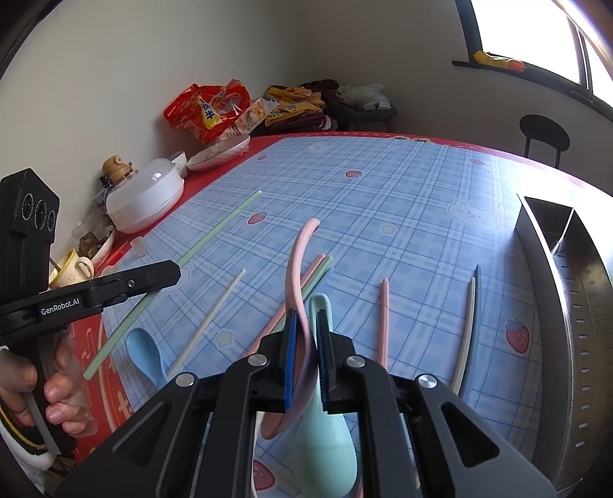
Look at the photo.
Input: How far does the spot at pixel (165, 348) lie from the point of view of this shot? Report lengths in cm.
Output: 19.1 centimeters
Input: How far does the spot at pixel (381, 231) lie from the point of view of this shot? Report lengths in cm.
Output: 23.6 centimeters
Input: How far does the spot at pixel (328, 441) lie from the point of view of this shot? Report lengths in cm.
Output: 9.9 centimeters
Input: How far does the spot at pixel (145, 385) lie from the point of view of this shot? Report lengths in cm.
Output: 16.1 centimeters
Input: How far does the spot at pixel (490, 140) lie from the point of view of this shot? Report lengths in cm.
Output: 74.4 centimeters
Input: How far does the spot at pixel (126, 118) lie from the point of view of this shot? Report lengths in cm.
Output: 49.4 centimeters
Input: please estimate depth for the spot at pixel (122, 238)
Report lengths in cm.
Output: 42.8 centimeters
